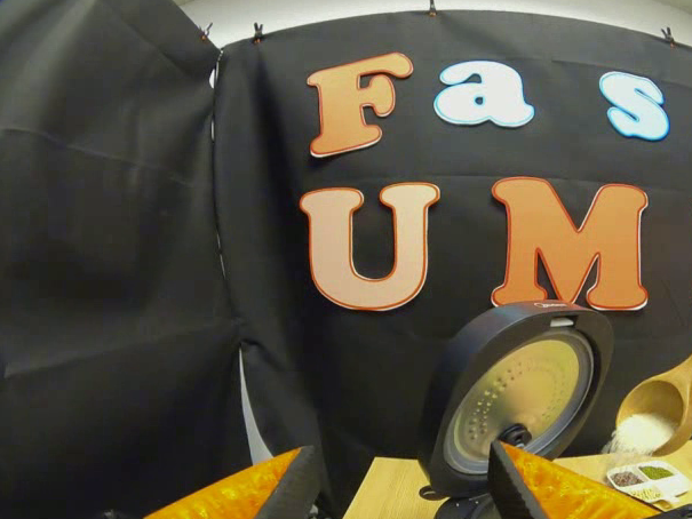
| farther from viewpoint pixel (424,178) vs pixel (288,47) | pixel (288,47) |
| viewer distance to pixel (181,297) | 0.758 metres |
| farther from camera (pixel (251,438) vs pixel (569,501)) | pixel (251,438) |
